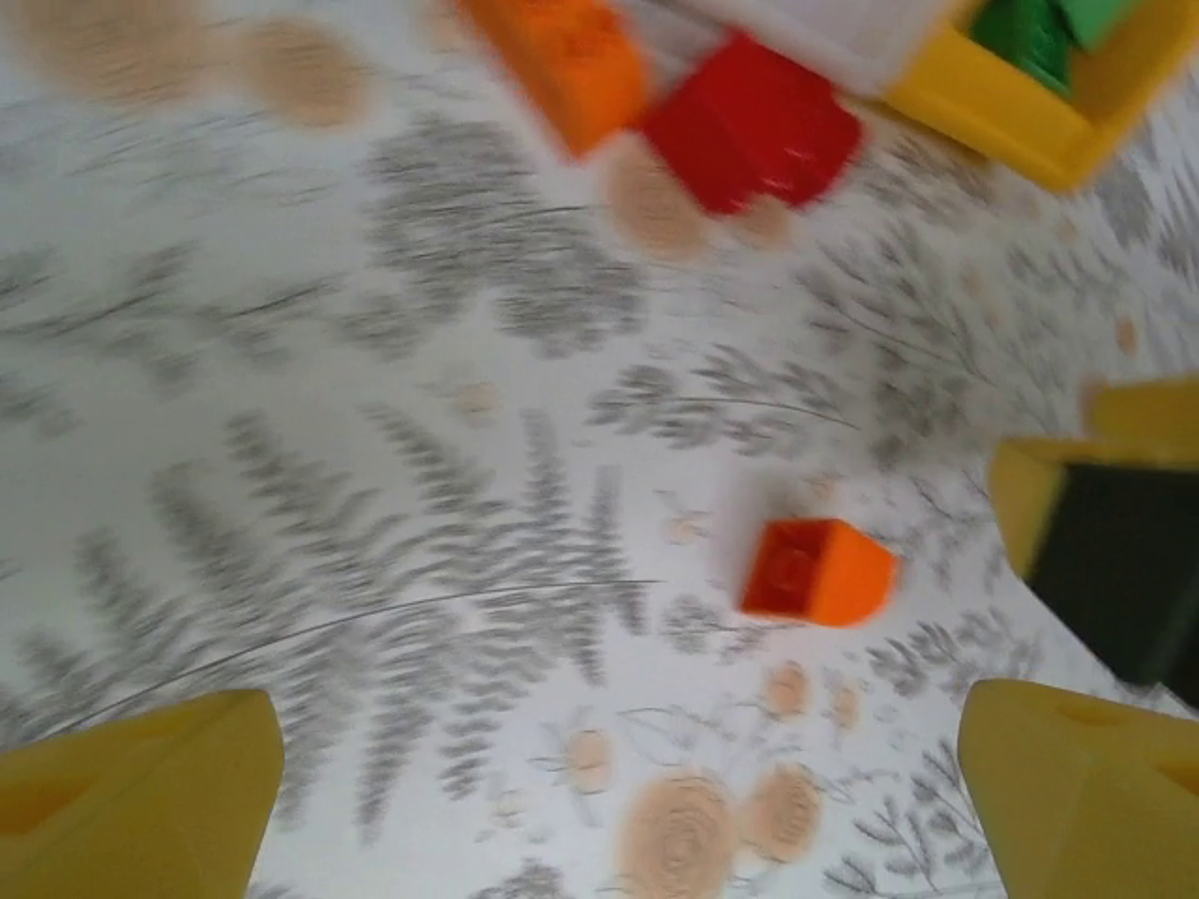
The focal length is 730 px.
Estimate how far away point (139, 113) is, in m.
0.16
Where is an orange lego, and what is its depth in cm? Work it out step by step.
Position in the image: (821, 572)
Edge pixels: (756, 561), (892, 581)
Size in pixels = √((892 - 756)² + (581 - 561)²) = 137 px
Actual size ≈ 4.0 cm
Distance from the camera = focal length × actual size / size in pixels = 730 × 4.0 / 137 = 21.3 cm
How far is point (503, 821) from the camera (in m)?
0.18
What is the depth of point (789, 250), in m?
0.26
